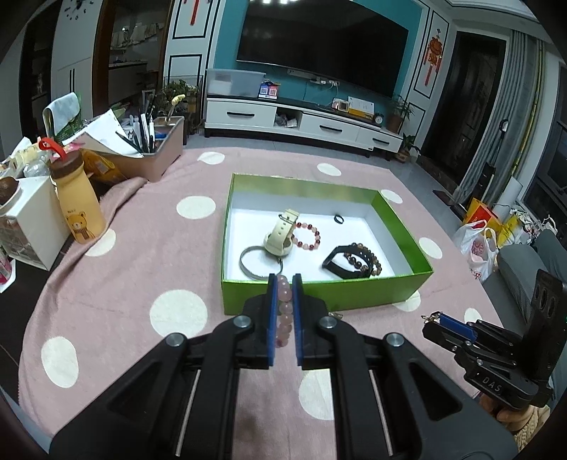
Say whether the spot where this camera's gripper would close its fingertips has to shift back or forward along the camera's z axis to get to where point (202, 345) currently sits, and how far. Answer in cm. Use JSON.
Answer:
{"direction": "back", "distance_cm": 6.0}

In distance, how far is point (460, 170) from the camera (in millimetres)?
2167

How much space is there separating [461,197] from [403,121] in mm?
1136

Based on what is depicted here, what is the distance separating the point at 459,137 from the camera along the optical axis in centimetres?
210.9

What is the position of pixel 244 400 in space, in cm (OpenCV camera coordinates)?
(-3.9, 17.6, 16.2)

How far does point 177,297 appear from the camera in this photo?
23.6 cm

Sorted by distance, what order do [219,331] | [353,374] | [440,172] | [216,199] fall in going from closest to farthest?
1. [353,374]
2. [219,331]
3. [216,199]
4. [440,172]

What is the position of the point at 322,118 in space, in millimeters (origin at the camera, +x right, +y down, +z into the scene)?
(354, -963, 1799)

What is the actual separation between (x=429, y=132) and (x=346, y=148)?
1419 mm

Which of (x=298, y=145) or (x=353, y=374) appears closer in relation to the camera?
(x=353, y=374)

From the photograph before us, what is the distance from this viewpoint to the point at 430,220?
0.509 m

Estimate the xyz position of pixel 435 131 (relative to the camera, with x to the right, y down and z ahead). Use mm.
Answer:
(2075, -1268, 2233)

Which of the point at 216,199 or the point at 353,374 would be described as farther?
the point at 216,199

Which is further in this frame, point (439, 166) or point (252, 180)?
point (439, 166)

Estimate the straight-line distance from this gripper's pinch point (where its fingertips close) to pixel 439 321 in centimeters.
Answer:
16.4

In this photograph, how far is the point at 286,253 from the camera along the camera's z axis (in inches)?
12.28

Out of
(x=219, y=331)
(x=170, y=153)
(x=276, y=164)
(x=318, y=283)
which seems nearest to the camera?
(x=219, y=331)

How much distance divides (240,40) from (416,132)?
2.327 metres

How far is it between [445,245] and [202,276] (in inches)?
21.25

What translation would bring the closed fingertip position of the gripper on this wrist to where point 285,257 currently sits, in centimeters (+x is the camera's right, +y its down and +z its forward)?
(0.3, 1.4, 19.0)

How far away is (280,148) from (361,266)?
165.4cm

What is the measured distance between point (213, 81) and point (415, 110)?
7.576 ft

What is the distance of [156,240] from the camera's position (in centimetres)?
29.3

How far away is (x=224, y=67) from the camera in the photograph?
1584mm

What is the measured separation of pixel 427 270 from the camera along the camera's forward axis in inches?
10.09

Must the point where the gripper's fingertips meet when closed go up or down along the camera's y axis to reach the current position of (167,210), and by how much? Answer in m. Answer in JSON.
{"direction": "up", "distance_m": 0.059}

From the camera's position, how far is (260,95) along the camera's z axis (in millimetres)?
1648
